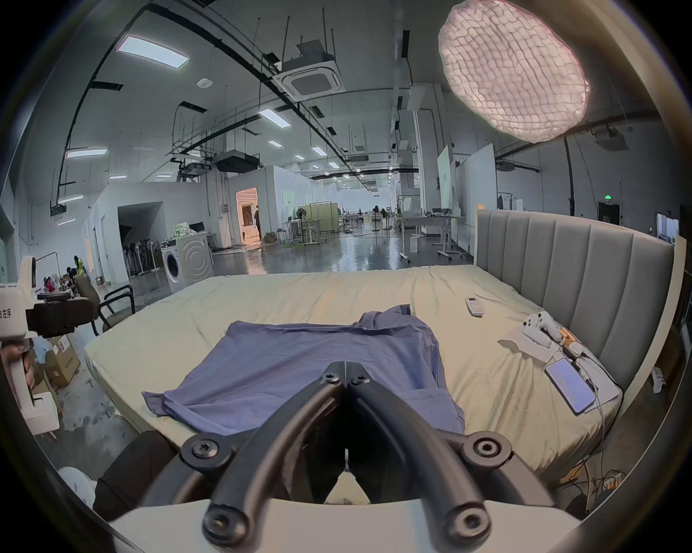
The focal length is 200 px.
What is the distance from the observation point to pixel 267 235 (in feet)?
22.751

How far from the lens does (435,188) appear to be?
533.0 cm

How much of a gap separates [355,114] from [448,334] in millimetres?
8355

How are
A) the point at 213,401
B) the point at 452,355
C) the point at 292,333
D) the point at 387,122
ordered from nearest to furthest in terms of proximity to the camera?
the point at 213,401 < the point at 452,355 < the point at 292,333 < the point at 387,122

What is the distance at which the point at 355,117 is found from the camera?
20.717 ft

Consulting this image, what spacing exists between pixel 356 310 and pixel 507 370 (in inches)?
20.96

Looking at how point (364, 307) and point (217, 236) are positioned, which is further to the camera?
point (217, 236)

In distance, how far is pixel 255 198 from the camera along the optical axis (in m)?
7.033

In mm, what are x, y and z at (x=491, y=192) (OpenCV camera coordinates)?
(1991, -1166, 2205)

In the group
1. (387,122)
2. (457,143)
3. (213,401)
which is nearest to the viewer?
(213,401)

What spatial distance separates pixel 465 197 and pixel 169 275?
5.183 m

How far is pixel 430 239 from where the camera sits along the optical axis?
530.9 centimetres

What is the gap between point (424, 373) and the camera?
15.43 inches

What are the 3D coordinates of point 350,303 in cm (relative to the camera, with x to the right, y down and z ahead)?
(1.6, 10.5, 80.7)

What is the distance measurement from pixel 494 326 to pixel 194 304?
132.5cm

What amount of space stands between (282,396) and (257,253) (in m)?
5.759

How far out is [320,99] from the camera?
510.6cm

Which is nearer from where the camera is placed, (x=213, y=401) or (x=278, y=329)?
(x=213, y=401)

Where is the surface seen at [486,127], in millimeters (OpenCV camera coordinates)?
(5095, -5433, 4954)

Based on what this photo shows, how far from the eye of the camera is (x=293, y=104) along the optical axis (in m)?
3.572

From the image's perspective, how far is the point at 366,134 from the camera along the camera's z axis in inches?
272.29

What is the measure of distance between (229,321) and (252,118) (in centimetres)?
558.4
